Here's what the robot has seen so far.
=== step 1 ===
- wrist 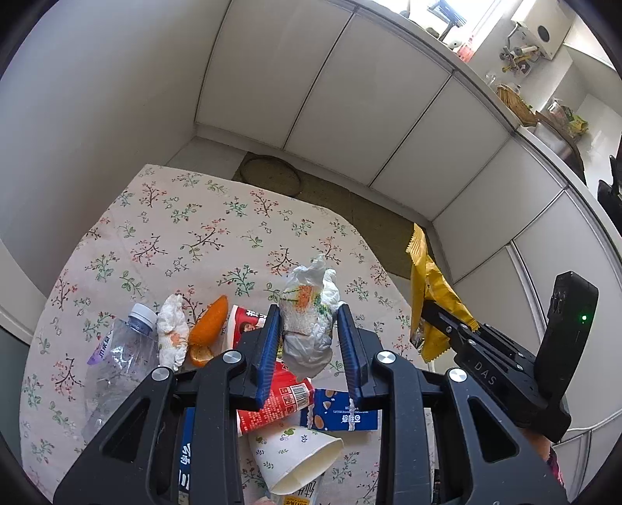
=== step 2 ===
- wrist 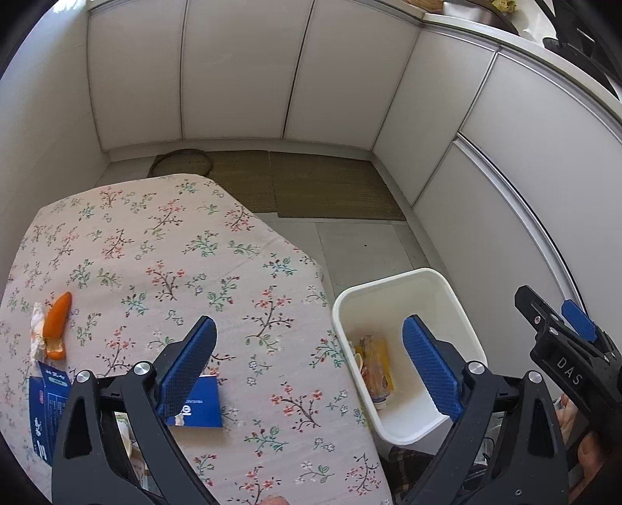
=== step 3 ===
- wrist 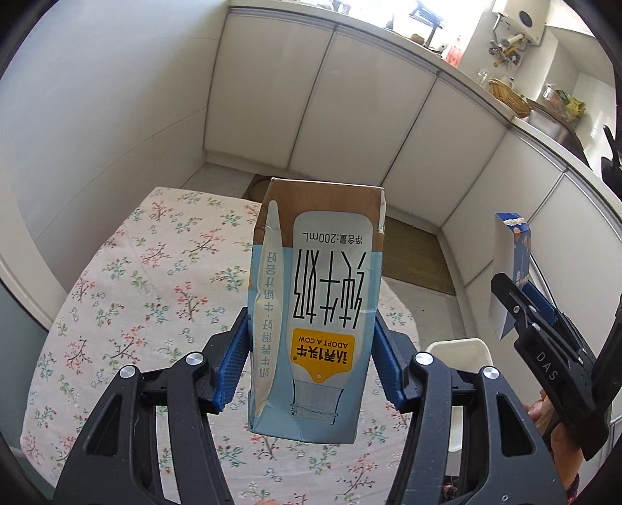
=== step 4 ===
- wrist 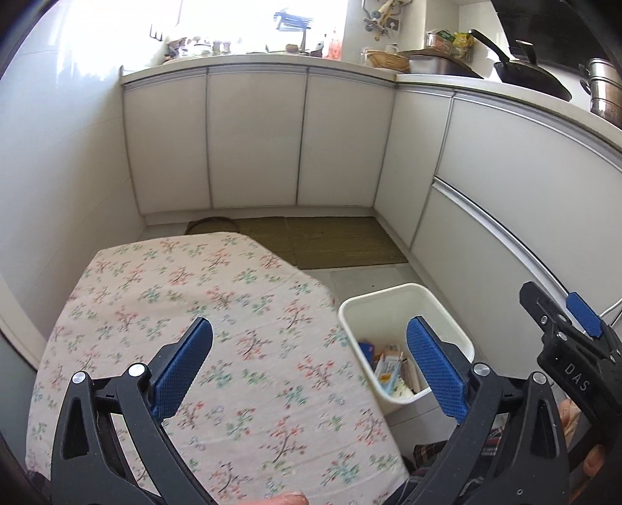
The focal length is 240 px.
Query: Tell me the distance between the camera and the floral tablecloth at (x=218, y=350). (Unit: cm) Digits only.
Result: 33.4
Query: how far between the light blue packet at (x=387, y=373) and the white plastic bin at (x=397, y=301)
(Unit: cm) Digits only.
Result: 16.3
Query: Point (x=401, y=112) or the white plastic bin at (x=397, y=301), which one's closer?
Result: white plastic bin at (x=397, y=301)
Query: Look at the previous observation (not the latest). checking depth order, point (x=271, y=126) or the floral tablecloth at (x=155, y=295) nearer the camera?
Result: floral tablecloth at (x=155, y=295)
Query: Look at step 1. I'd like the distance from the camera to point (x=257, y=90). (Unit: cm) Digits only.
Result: 70.1
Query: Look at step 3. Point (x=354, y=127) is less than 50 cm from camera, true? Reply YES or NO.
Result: NO.
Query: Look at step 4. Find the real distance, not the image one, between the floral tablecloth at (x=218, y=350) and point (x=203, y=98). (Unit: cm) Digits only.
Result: 91.5
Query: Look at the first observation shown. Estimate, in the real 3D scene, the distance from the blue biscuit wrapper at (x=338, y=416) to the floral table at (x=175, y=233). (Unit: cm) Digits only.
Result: 33.3
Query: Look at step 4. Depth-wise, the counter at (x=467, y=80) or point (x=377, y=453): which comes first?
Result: point (x=377, y=453)
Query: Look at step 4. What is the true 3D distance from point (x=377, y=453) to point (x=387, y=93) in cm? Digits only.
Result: 119.4
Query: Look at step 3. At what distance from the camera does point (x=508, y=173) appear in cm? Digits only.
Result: 66.9
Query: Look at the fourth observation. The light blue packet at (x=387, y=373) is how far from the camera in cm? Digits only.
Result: 46.3
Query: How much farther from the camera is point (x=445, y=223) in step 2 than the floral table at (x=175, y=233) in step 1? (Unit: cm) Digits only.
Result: 31.5
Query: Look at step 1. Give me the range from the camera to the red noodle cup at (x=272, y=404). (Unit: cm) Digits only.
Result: 19.6
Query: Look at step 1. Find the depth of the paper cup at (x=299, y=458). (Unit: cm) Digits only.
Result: 15.3
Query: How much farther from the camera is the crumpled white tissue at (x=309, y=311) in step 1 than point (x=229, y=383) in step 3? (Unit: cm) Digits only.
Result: 4.0
